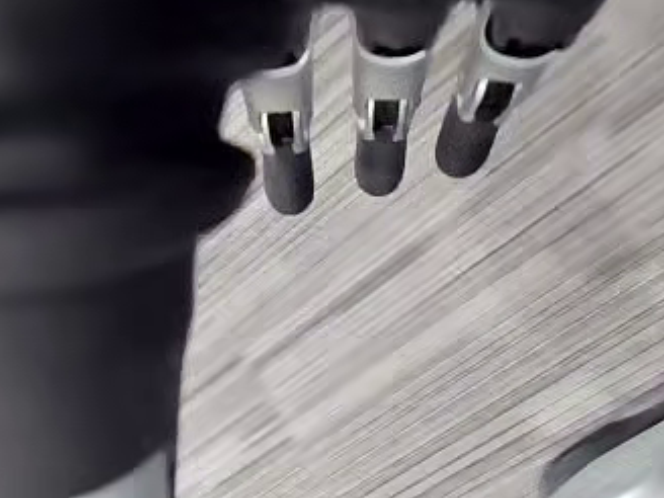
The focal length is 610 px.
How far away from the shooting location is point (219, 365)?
2.266ft

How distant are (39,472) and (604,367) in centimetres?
58.0

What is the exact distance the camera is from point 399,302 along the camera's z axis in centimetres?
62.9

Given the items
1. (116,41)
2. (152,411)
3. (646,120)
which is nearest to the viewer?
(116,41)

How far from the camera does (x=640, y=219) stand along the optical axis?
57.0cm

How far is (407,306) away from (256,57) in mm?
571

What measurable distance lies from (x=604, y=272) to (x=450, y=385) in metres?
0.178

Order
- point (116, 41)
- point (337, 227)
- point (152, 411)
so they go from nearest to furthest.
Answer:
point (116, 41) → point (152, 411) → point (337, 227)

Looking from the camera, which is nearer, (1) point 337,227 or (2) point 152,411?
(2) point 152,411

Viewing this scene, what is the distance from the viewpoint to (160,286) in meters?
0.068

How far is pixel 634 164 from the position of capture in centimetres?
57.6

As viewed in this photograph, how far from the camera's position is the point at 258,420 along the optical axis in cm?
67.7

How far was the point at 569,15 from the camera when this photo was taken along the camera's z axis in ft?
0.277

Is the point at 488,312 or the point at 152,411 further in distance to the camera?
the point at 488,312

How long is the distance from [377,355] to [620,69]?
1.129ft

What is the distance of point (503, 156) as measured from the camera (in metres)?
0.603

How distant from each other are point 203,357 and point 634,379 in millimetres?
448

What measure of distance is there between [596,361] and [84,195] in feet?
1.928

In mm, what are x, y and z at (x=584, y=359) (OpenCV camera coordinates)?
(235, 104, 572)

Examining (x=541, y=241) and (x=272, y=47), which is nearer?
(x=272, y=47)

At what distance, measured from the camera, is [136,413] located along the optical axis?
7.2 centimetres

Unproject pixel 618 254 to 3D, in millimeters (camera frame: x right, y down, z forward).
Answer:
(261, 7, 572)

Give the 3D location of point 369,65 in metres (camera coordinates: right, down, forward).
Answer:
(0.008, -0.039, 0.140)
